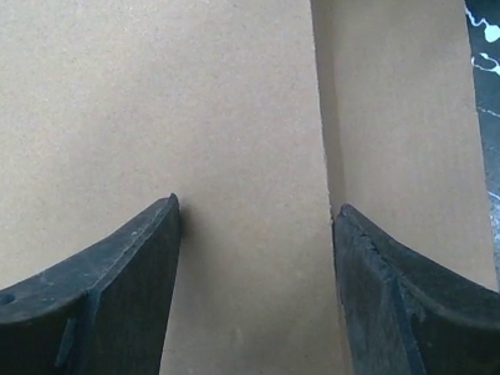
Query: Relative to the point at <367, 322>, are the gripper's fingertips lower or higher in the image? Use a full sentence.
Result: The gripper's fingertips are higher in the image.
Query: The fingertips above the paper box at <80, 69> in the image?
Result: No.
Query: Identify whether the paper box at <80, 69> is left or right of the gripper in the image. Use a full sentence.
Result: To reach the paper box at <80, 69>, the hand has to go left.
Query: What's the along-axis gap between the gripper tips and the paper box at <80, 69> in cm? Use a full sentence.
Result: Depth-wise, along the approach, the paper box at <80, 69> lies in front of the fingers by 4.2cm.
